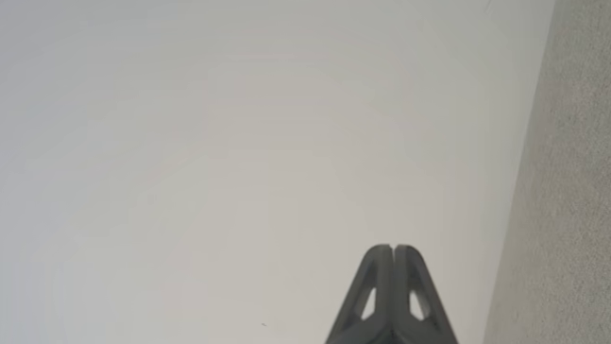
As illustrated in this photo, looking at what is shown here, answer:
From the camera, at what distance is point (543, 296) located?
0.32 metres

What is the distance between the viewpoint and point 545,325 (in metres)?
0.32

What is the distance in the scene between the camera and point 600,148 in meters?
0.24

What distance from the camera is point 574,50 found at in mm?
287
